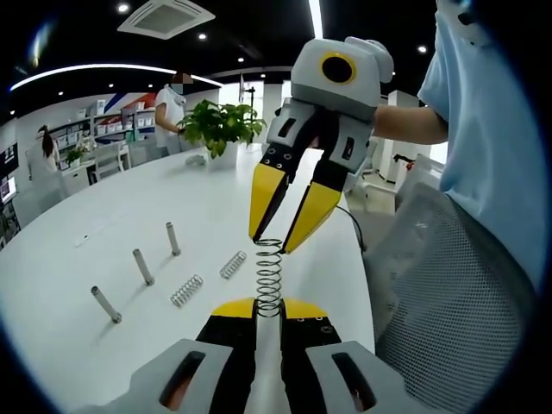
Am I right that the spot at 168,329 is closer to the camera than the spot at 267,203, or not?
no
Would you say the spot at 141,329 sits under 30 centimeters away from the camera?
yes
Give me the depth of the spot at 132,109.
255.7 centimeters
Distance between the spot at 192,198 and the spot at 124,223 please
21.0 centimeters
is the spot at 124,223 behind the spot at 192,198 depth-wise
no
Tell me how far into the scene the spot at 259,329 sits, measured from the camera.
17.4 centimeters
What is the direct line distance between the spot at 141,329 and the spot at 259,329?
14.5 centimeters
